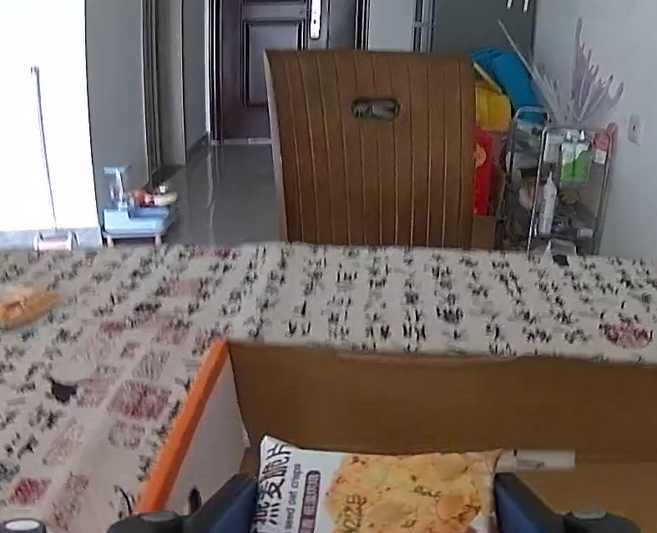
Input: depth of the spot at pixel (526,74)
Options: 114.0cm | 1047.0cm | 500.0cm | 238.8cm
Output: 238.8cm
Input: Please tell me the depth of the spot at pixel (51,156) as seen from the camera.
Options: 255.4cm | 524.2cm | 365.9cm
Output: 255.4cm
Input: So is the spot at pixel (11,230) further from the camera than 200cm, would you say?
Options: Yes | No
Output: Yes
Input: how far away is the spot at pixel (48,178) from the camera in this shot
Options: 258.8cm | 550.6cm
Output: 258.8cm
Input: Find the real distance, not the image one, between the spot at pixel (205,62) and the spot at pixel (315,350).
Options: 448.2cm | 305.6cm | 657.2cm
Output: 448.2cm
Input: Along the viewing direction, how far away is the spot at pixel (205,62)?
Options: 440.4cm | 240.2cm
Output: 440.4cm
